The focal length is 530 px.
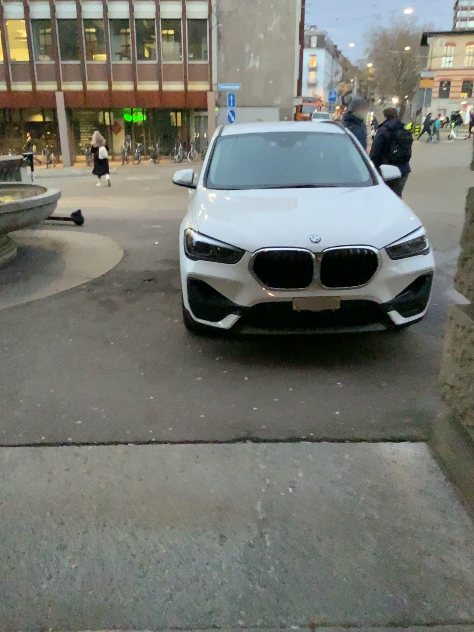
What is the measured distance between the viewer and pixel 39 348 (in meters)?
3.78

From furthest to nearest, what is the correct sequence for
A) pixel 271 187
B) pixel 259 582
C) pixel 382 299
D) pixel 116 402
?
1. pixel 271 187
2. pixel 382 299
3. pixel 116 402
4. pixel 259 582

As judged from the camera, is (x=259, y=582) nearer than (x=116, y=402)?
Yes

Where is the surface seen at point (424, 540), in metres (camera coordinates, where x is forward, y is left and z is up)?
(1.96, -0.70, -0.86)

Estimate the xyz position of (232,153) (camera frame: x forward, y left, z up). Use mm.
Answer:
(4727, 35, 1402)

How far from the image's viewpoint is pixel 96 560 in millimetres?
1869

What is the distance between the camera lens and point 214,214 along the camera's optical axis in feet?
12.2

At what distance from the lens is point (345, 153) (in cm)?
475

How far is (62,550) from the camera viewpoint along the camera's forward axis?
6.28 ft

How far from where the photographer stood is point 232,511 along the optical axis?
6.98 ft

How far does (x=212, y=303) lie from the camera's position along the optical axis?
3549mm

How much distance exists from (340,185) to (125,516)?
320 centimetres

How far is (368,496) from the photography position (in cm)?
221

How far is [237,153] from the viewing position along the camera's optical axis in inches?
186

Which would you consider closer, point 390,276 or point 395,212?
point 390,276

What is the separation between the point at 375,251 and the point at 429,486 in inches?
62.9

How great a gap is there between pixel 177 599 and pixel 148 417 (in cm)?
123

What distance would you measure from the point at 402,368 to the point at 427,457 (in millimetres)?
1061

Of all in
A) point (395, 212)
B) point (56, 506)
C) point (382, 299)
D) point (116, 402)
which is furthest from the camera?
point (395, 212)

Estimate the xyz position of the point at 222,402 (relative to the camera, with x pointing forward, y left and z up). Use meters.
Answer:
(3.02, 0.08, -0.54)

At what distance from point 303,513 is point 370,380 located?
1357mm

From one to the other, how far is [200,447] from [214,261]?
135 cm
